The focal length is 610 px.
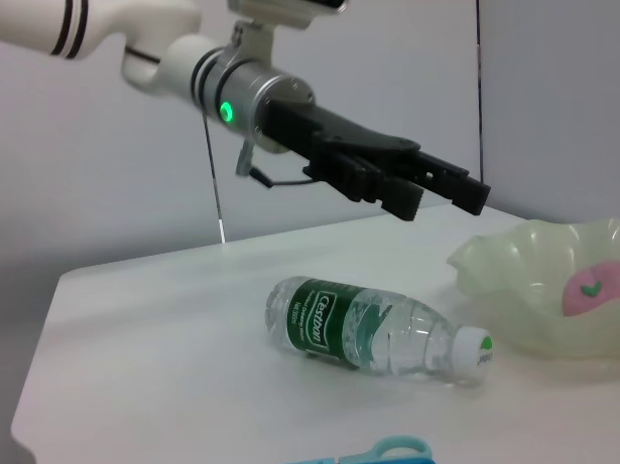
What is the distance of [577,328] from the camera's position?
41.5 cm

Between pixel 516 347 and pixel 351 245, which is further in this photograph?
pixel 351 245

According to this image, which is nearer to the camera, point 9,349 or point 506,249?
point 506,249

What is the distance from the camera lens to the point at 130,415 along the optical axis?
1.449ft

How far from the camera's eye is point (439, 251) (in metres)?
0.728

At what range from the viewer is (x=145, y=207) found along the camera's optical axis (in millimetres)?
833

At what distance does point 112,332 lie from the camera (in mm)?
589

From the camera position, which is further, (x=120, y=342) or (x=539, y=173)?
(x=539, y=173)

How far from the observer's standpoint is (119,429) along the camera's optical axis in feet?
1.395

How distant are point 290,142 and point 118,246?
1.647 ft

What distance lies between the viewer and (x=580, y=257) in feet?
1.856

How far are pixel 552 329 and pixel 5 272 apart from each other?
685mm

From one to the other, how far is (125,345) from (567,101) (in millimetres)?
562

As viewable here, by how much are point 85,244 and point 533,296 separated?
574 mm

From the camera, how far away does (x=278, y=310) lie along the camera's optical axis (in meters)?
0.490

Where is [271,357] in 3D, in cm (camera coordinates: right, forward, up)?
(-3.2, 50.4, -10.4)

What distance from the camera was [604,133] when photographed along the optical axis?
676mm

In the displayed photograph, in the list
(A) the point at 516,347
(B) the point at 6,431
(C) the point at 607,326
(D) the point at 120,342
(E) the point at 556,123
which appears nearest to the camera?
(C) the point at 607,326

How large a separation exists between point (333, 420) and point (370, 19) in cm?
60.1

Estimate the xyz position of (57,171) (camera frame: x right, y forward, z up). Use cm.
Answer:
(-32.4, 79.3, 7.8)

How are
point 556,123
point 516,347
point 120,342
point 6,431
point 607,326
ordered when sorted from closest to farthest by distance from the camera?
point 607,326, point 516,347, point 120,342, point 556,123, point 6,431

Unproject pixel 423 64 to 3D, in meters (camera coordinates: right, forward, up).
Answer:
(0.162, 0.872, 0.238)

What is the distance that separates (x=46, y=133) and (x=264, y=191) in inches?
11.43
